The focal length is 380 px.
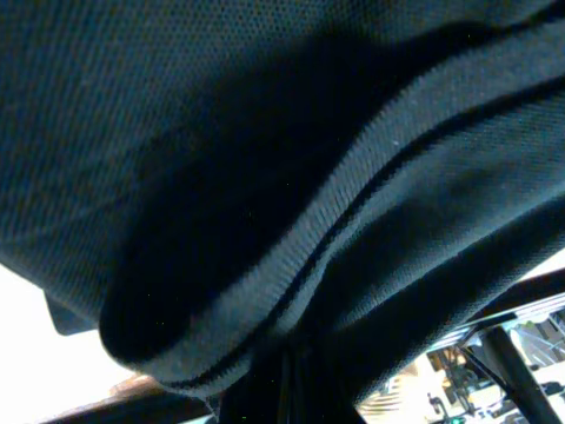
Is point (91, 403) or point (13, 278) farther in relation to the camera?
point (91, 403)

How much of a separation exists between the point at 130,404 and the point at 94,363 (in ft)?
0.294

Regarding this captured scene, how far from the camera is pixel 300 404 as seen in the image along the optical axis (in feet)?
0.200

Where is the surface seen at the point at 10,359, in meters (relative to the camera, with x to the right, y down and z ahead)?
(-0.151, 0.082, 0.216)

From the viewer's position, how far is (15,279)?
16.3cm

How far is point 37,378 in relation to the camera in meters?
0.244

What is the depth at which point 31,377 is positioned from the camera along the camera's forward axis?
240 mm

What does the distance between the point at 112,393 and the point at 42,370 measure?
0.077m

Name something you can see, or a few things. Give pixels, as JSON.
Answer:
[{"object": "black cloth", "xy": [307, 236]}]

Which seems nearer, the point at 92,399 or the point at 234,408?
the point at 234,408

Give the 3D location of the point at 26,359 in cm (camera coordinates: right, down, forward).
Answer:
(-14.6, 8.4, 22.1)

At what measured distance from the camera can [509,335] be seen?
353mm

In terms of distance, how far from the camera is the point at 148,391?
31.2cm

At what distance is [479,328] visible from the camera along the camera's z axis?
1.148ft

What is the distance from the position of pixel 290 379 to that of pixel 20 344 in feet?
0.657

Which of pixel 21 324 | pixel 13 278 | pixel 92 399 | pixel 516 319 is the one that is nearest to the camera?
pixel 13 278

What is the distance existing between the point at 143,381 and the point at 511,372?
0.317 meters

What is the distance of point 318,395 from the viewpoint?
0.062 meters
